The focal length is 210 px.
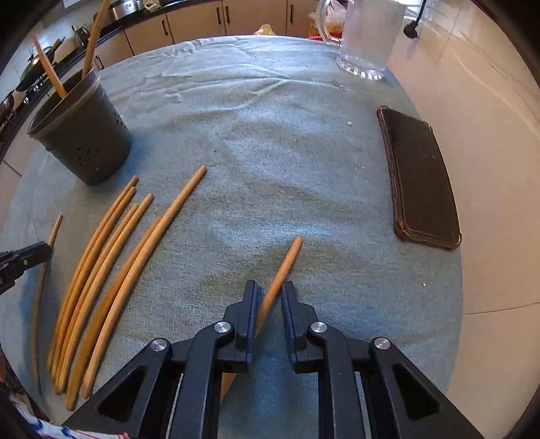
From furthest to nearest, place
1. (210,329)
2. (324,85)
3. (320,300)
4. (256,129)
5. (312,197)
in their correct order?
1. (324,85)
2. (256,129)
3. (312,197)
4. (320,300)
5. (210,329)

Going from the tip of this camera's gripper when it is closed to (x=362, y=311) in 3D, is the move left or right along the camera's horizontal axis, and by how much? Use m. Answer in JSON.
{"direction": "right", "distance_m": 0.063}

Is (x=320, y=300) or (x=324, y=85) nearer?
(x=320, y=300)

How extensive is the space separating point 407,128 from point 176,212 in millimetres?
244

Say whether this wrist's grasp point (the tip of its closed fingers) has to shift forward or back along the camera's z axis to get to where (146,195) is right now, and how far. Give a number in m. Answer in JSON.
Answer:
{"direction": "forward", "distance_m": 0.019}

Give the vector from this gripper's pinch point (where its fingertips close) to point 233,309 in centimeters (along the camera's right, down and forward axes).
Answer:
(-1.7, -0.1, -3.7)

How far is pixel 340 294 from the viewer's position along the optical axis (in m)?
0.125

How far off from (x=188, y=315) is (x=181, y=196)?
0.278ft

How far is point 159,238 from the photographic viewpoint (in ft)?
0.444

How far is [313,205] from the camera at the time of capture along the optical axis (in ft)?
0.476

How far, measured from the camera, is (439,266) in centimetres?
12.8

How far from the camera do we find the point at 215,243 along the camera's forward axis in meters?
0.136

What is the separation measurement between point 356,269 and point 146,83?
356 millimetres

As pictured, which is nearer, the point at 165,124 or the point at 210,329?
the point at 210,329

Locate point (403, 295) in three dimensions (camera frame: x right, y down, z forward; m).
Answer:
(0.101, 0.046, 0.123)

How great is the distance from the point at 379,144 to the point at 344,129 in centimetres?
3.8

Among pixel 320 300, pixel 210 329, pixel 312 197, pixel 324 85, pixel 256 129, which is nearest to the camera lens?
pixel 210 329

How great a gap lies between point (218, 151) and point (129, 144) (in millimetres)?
102

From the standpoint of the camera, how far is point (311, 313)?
0.089 metres

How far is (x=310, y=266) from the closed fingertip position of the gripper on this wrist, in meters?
0.031

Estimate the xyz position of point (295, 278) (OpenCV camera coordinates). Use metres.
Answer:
(0.018, 0.028, 0.129)

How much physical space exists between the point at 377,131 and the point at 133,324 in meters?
0.276

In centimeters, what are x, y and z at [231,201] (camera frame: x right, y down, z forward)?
(-2.5, -2.3, 14.6)

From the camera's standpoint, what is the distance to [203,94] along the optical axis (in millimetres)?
190

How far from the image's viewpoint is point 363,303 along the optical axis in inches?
4.81

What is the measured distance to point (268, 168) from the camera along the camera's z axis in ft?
0.509

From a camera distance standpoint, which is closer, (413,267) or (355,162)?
(413,267)
